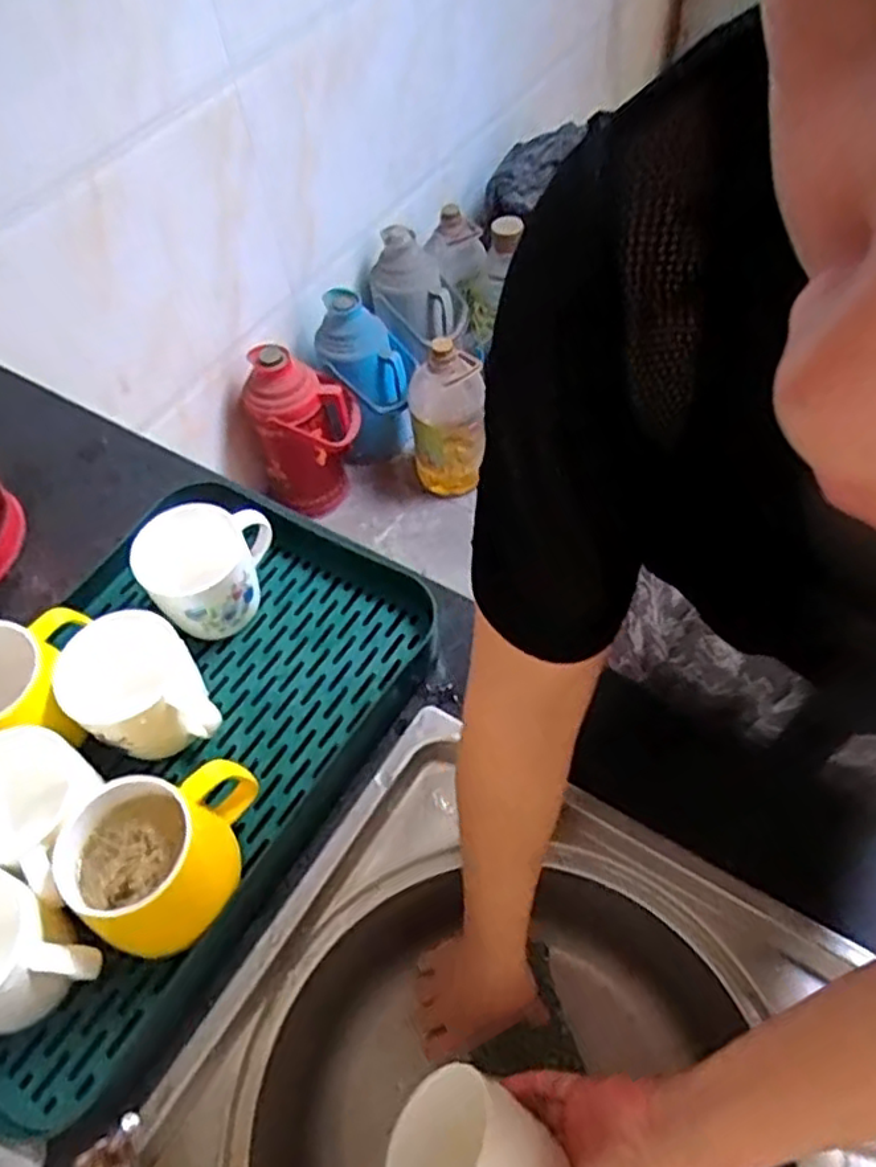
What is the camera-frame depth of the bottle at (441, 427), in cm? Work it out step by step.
Opposite edges: (446, 337), (445, 498)
Actual span across the view ≈ 33.2 cm
Span in pixels = sqrt((446 - 445)^2 + (498 - 337)^2) = 161 px
Focal length ≈ 770 px
Distance from the camera = focal length * actual span / span in pixels = 770 * 33.2 / 161 = 158.8 cm
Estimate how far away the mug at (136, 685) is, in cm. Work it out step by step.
Opposite edges: (95, 618), (165, 759)
Actual span across the view ≈ 11.1 cm
Span in pixels = sqrt((165 - 95)^2 + (759 - 618)^2) = 157 px
Distance from the camera = focal length * actual span / span in pixels = 770 * 11.1 / 157 = 54.4 cm
